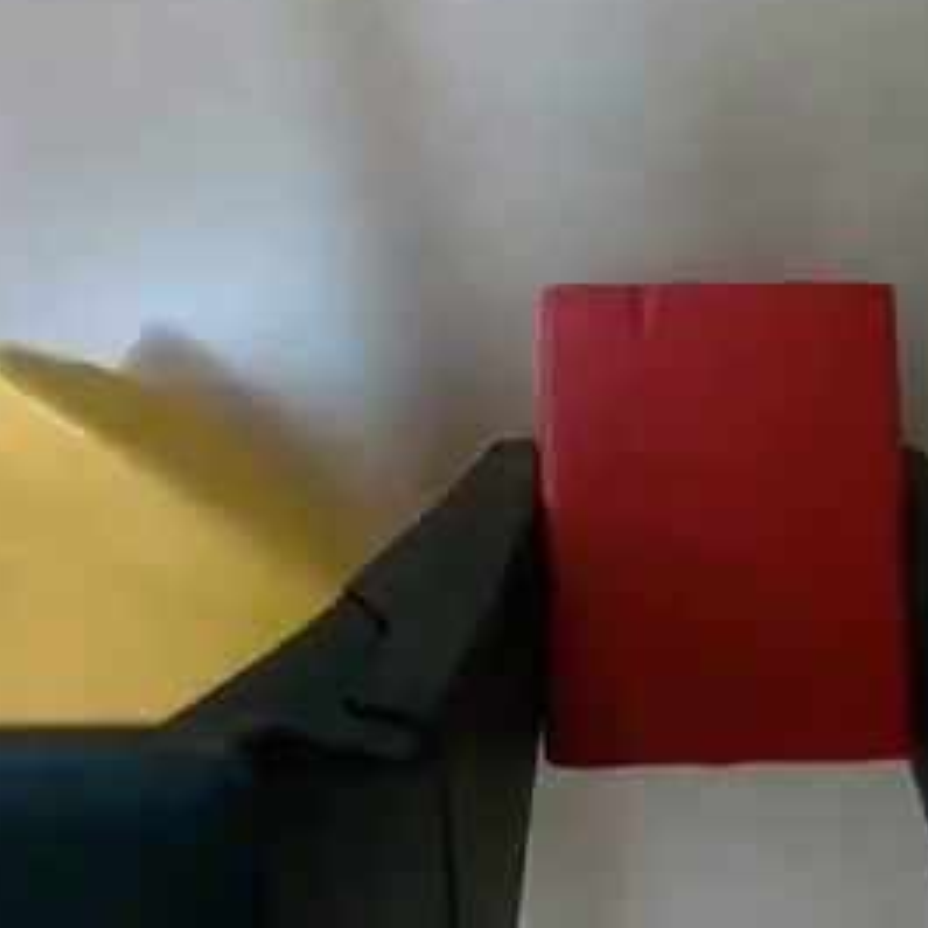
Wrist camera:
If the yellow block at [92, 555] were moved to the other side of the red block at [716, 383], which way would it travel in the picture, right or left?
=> right
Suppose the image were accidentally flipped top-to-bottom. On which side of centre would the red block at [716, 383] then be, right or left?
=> right
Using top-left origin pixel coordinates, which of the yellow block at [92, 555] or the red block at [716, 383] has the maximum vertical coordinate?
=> the yellow block
